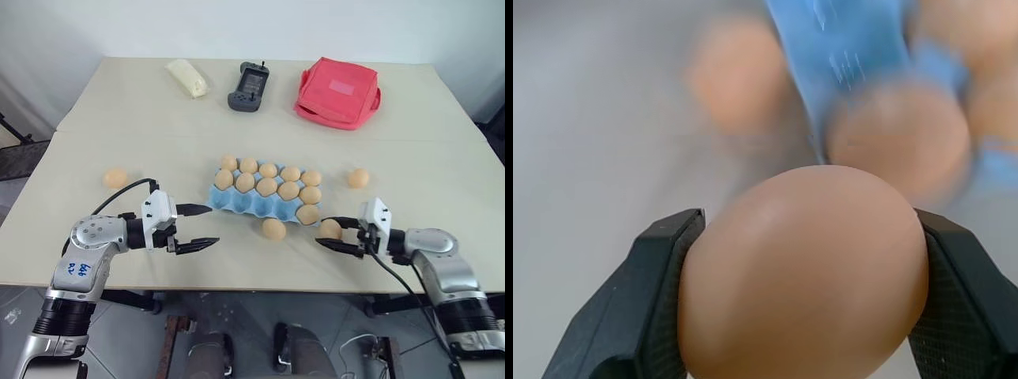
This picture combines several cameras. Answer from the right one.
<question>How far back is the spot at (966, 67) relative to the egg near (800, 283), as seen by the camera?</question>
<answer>It's 8.0 cm deeper.</answer>
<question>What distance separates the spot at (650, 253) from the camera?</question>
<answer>Looks like 7.5 cm.</answer>
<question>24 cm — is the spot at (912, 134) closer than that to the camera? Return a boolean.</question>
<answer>true</answer>
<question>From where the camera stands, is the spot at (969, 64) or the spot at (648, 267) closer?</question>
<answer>I'd say the spot at (648, 267).</answer>
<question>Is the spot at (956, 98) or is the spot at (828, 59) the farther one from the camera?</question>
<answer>The spot at (828, 59), I'd say.</answer>
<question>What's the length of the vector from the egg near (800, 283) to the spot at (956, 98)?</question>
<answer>I get 10.0 cm.</answer>
